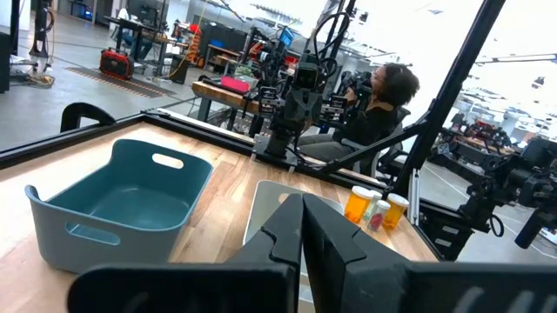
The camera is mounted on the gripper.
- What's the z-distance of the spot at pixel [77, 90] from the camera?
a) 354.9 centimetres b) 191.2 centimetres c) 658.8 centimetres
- a) 354.9 centimetres
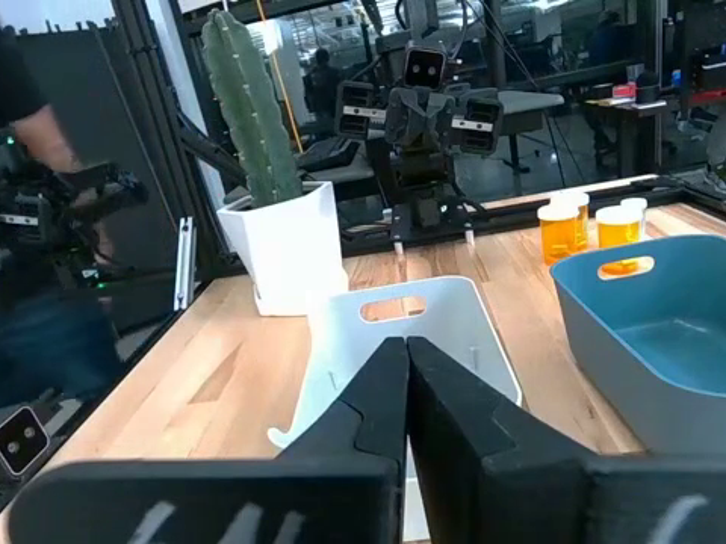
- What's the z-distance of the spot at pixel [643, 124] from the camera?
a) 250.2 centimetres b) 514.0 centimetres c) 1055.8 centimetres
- a) 250.2 centimetres
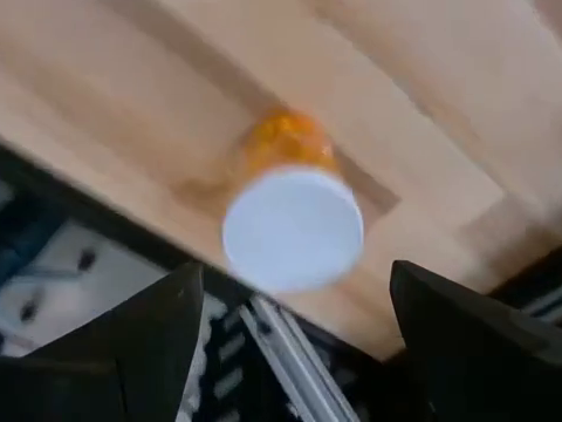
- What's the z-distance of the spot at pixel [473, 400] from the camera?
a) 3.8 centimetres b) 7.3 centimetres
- b) 7.3 centimetres
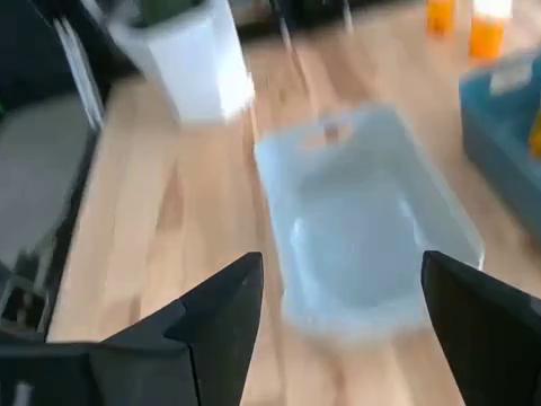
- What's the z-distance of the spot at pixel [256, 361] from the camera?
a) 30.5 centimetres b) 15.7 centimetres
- a) 30.5 centimetres
